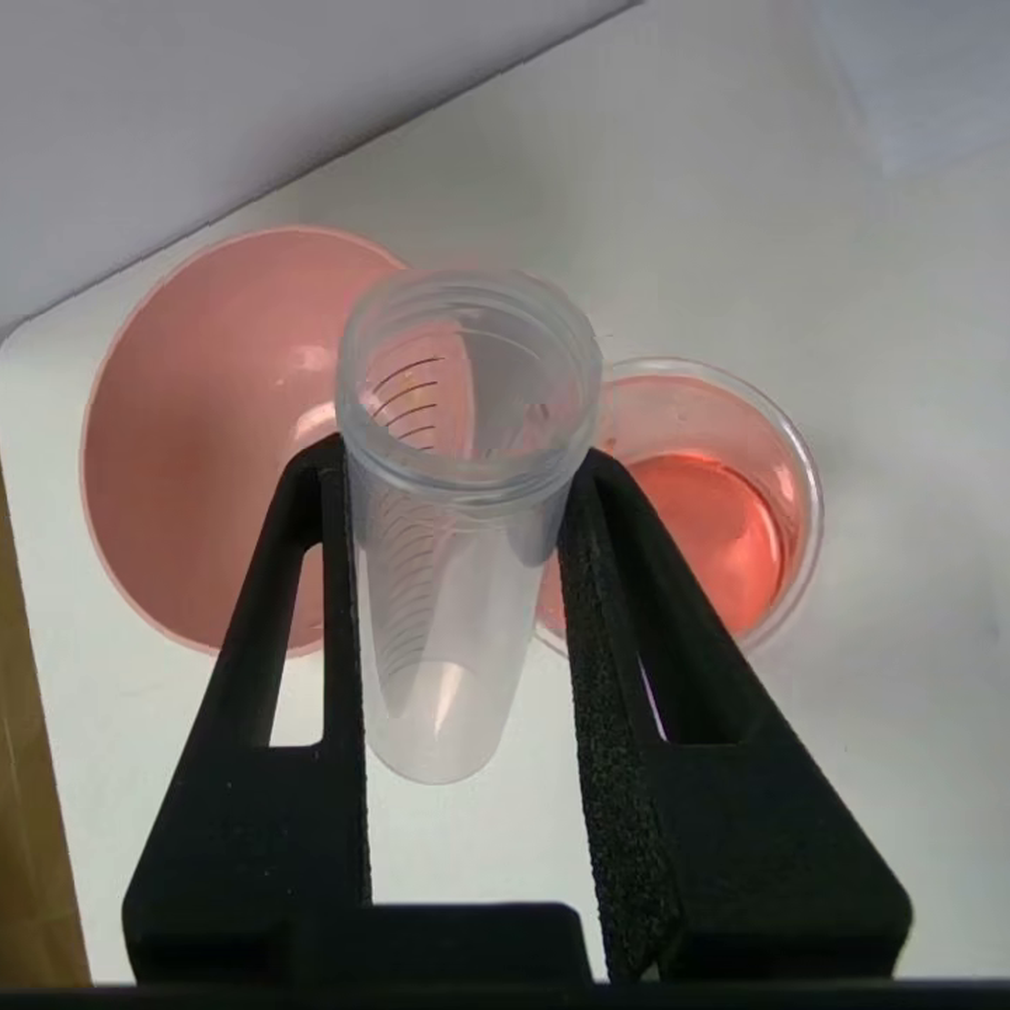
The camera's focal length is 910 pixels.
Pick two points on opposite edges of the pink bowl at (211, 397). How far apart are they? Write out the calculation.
Actual span ≈ 14.2 cm
Edge pixels: (117, 586), (309, 227)
Apparent span = √((309 - 117)² + (586 - 227)²) = 407 px
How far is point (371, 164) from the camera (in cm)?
39.1
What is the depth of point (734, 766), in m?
0.075
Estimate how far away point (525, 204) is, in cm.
36.1
